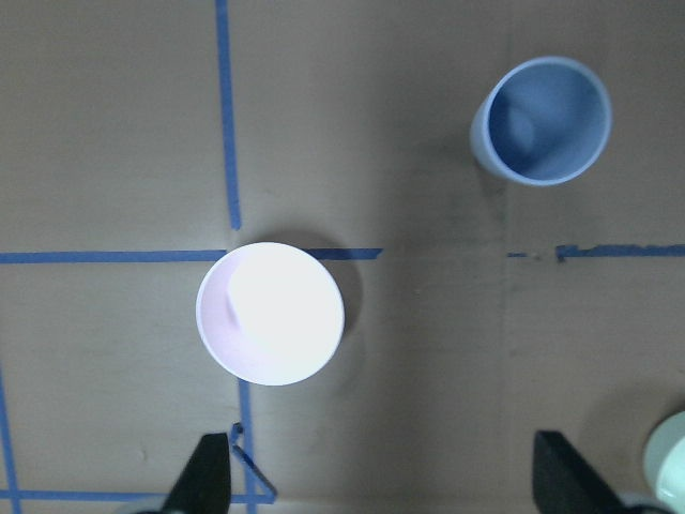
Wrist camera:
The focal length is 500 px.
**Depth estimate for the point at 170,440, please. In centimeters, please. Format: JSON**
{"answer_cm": 47.1}

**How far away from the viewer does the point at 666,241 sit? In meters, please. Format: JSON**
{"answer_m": 0.421}

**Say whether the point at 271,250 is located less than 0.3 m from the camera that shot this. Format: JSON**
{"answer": false}

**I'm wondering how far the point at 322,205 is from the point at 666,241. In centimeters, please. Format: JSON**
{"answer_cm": 29.6}

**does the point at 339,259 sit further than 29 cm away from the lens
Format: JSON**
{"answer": true}

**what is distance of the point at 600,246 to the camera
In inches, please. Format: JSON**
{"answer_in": 16.7}

